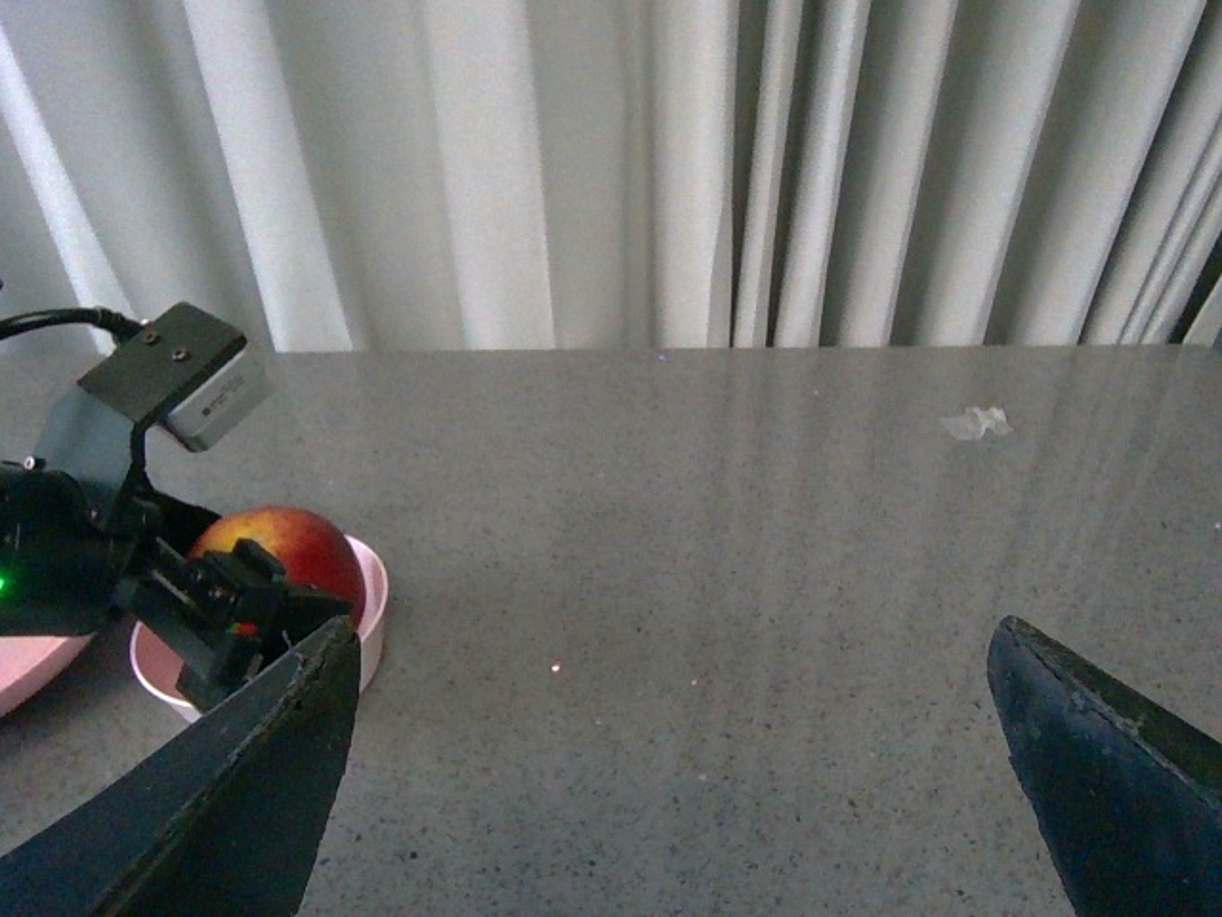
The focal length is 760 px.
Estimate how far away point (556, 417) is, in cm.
60.2
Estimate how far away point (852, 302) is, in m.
0.685
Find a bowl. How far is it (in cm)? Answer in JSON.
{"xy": [155, 663], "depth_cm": 35.1}
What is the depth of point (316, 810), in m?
0.088
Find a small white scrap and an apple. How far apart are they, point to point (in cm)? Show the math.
Small white scrap: at (974, 421), depth ≈ 59.7 cm
Apple: at (316, 554), depth ≈ 34.8 cm
Offset across the image ≈ 42.9 cm
Depth offset = 59.7 - 34.8 = 24.9 cm
Straight-line distance = sqrt(offset across the image^2 + depth offset^2) = sqrt(42.9^2 + 24.9^2) = 49.6 cm
